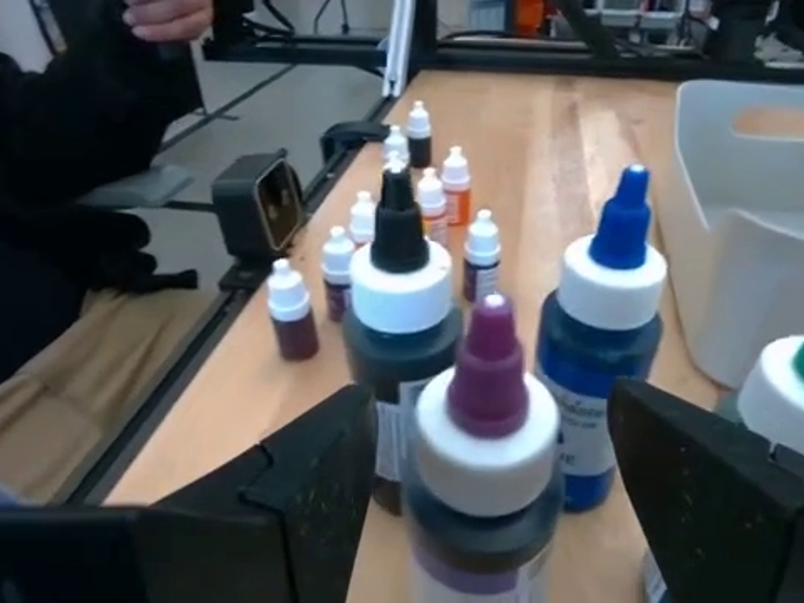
Seen from the gripper's frame, the fingertips reach the purple-capped bottle at (x=484, y=439) by moving 0.003 metres to the left, 0.004 metres down and 0.009 metres back.
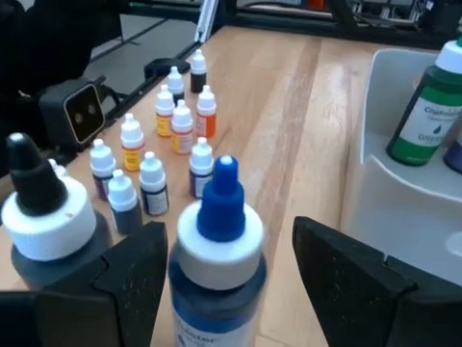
Seen from the gripper's frame, the fingertips reach the black-tipped bottle at (x=46, y=224) by moving 0.059 metres to the left, 0.007 metres up and 0.011 metres back.
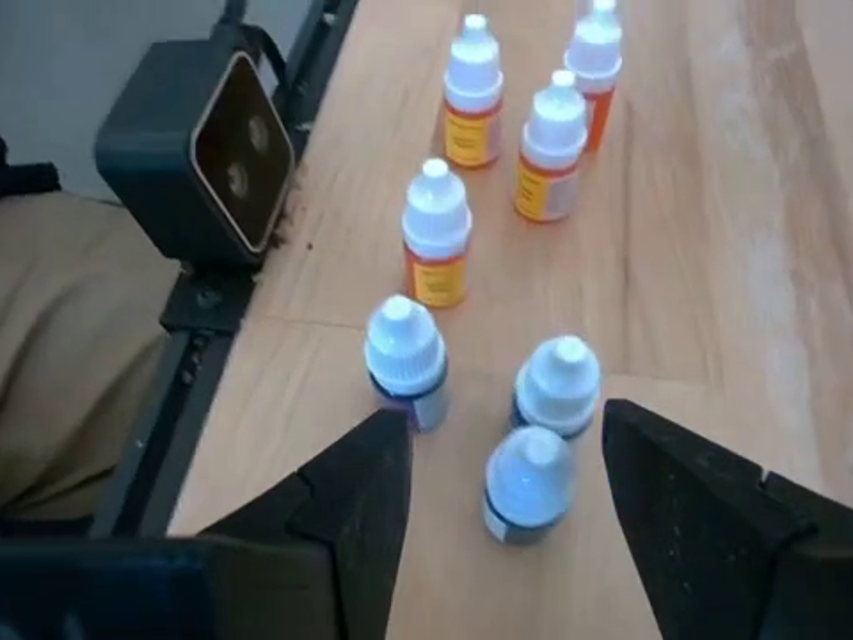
Seen from the gripper's frame, the fingertips reach the dark bottle by moving 0.003 metres to the right, 0.010 metres down and 0.005 metres back.
